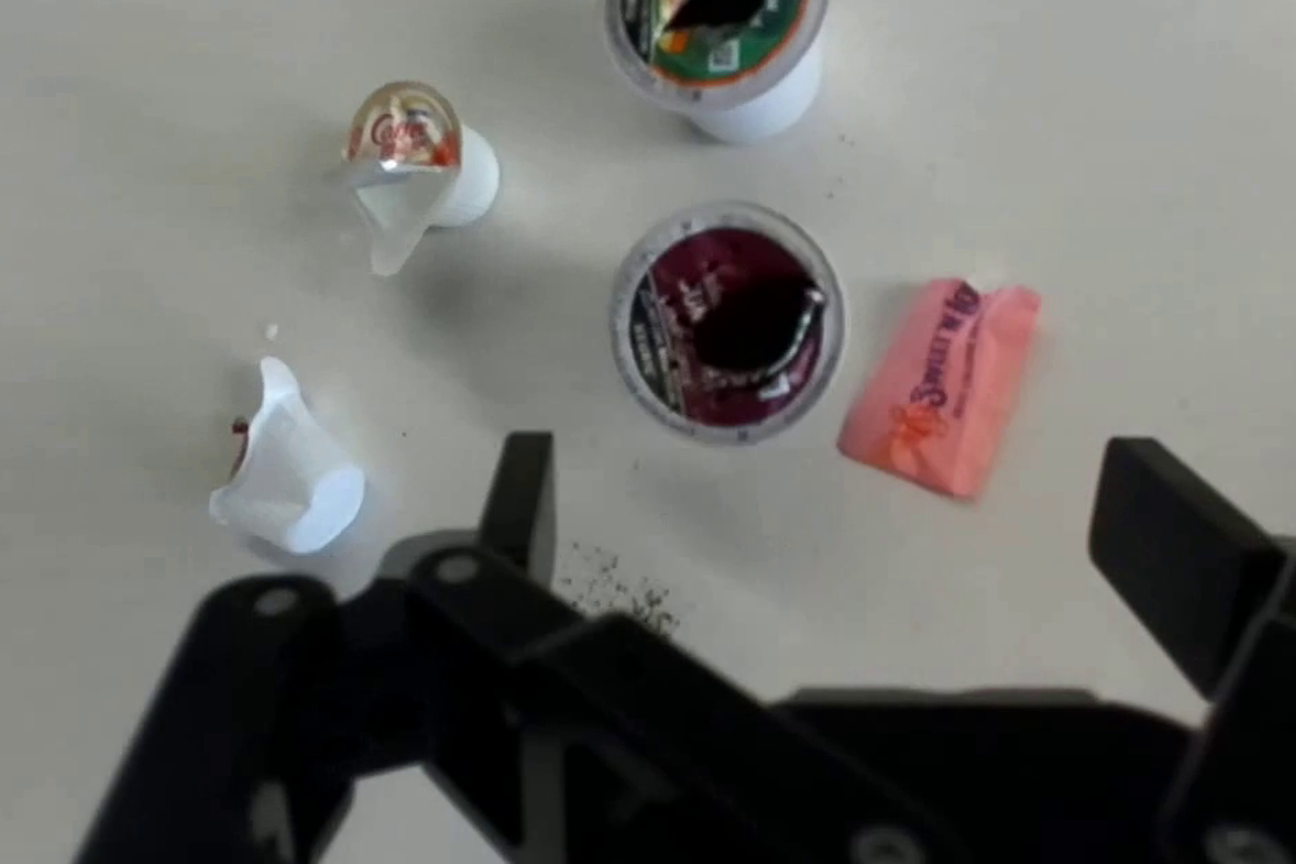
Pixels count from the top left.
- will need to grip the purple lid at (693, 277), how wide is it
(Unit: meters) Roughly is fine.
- 0.05 meters
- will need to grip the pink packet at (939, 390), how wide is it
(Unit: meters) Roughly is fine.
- 0.03 meters
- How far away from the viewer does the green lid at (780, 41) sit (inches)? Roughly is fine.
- 8 inches
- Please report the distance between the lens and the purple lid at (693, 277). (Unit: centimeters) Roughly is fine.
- 20 centimeters
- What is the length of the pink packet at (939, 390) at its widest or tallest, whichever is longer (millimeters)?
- 46 millimeters
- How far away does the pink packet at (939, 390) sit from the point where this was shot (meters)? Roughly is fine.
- 0.22 meters
